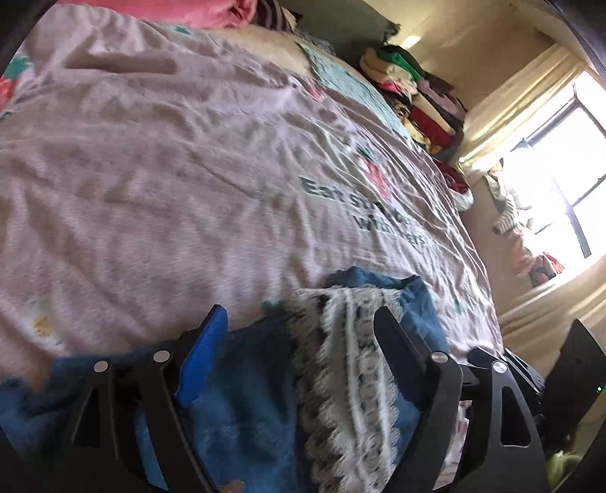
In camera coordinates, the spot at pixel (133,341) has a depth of 0.088 metres.
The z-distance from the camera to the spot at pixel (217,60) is 0.223 metres.
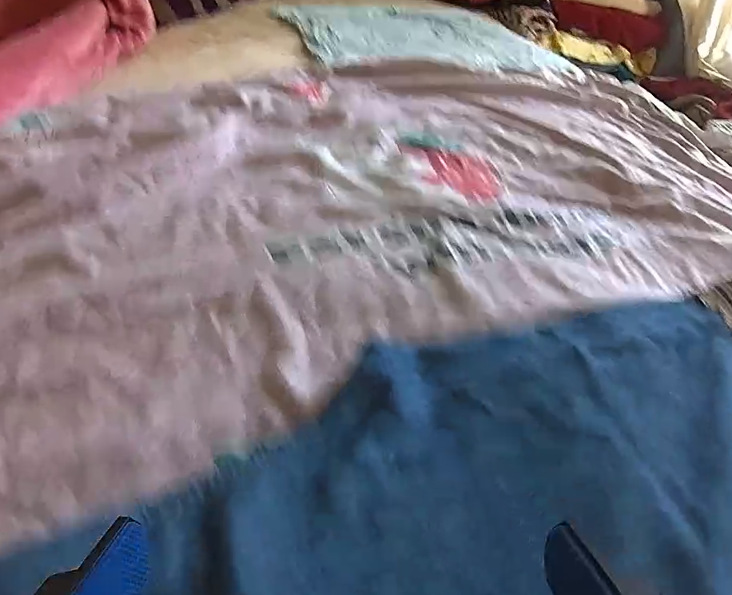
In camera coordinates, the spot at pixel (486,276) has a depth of 0.263 metres.
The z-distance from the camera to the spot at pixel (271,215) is 0.299 metres.
